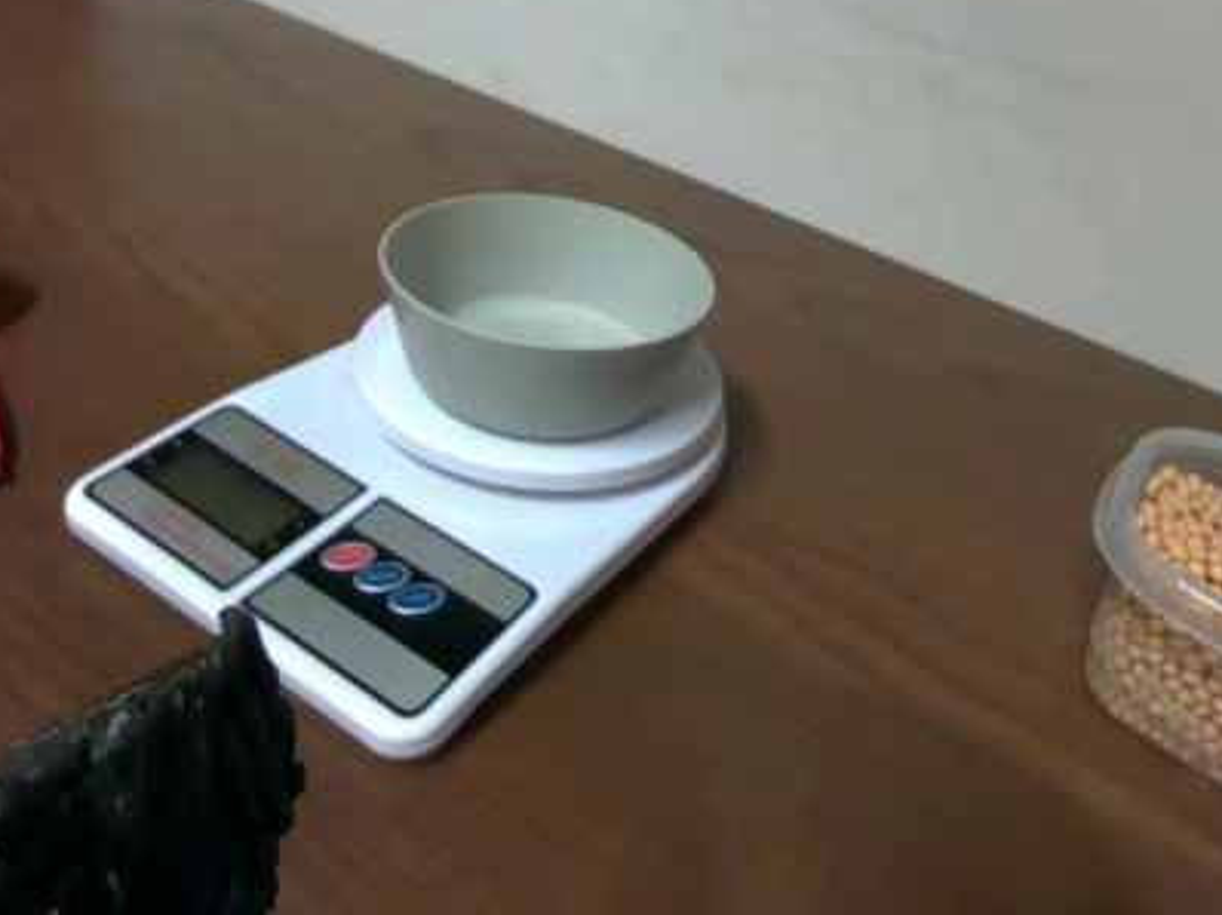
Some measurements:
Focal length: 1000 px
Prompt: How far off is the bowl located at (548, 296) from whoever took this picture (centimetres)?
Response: Maybe 42 centimetres.

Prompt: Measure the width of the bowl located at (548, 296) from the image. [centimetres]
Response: About 11 centimetres, judging by the image.

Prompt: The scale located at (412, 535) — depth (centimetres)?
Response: 32 centimetres or so.

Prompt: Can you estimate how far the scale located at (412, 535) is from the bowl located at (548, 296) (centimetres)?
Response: I'd say 13 centimetres.

